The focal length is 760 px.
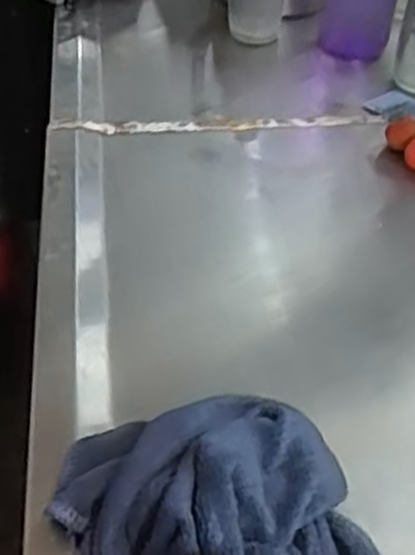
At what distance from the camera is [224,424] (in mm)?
366

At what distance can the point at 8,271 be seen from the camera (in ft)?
3.161

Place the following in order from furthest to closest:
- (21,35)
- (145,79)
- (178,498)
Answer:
(21,35)
(145,79)
(178,498)

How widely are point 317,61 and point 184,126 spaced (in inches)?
6.85

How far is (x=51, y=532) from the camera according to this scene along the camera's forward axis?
36.9 cm

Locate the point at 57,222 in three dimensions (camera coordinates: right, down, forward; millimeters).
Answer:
(-106, -38, 542)

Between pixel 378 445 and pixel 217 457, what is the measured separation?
0.371 metres

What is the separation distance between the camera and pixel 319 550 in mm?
343

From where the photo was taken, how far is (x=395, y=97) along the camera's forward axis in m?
0.703

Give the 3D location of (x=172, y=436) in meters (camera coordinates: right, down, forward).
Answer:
(-0.017, 0.077, 0.368)

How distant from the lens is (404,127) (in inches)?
23.93

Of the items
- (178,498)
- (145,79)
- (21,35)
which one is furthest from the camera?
(21,35)

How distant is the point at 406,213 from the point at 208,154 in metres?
0.172

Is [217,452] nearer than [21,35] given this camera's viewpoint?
Yes

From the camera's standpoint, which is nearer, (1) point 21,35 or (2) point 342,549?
(2) point 342,549

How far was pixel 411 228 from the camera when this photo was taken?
2.065 ft

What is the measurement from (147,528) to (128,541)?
0.015 metres

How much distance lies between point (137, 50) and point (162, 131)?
176mm

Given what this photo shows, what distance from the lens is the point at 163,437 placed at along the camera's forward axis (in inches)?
14.57

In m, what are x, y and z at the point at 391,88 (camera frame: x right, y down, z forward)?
(0.179, -0.183, 0.731)

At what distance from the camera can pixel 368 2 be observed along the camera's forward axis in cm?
76.6

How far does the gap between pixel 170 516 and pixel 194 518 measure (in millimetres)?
11
